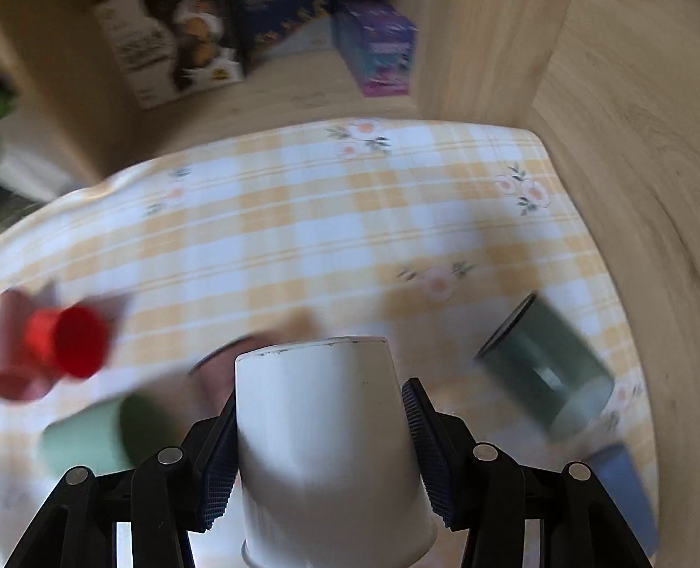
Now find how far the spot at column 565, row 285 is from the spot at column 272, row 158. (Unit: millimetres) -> It comes to 318 millimetres.
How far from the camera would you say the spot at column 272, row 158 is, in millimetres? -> Around 325 millimetres.
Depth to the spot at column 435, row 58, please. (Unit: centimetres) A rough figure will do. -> Somewhere near 31 centimetres.
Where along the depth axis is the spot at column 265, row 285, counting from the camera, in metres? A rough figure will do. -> 0.26 metres.
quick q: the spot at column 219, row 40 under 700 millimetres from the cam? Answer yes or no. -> Yes.
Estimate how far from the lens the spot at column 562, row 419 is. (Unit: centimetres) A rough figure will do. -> It's 18 centimetres away.
